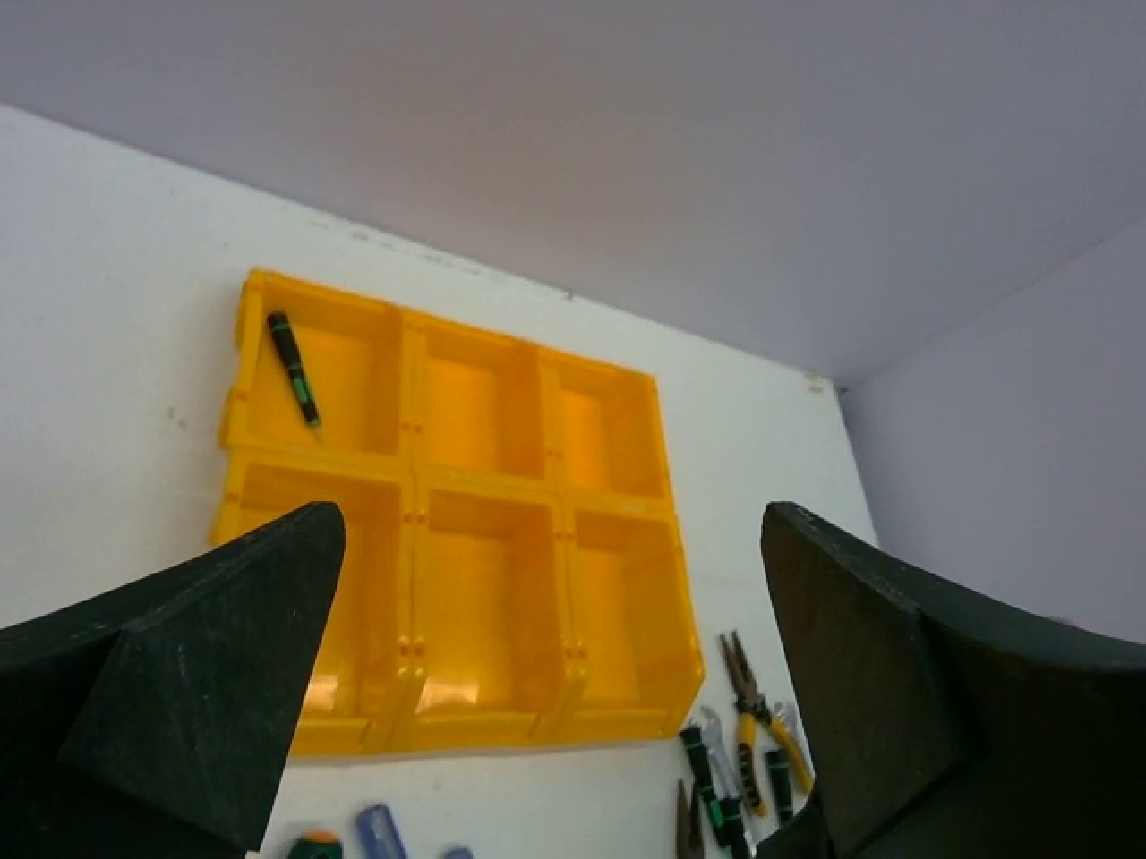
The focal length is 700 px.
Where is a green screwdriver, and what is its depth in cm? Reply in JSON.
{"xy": [283, 340], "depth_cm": 52.5}
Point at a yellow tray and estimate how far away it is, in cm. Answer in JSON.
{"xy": [511, 609], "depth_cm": 55.6}
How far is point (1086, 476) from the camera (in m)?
0.748
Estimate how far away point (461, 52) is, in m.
0.528
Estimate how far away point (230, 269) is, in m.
0.557
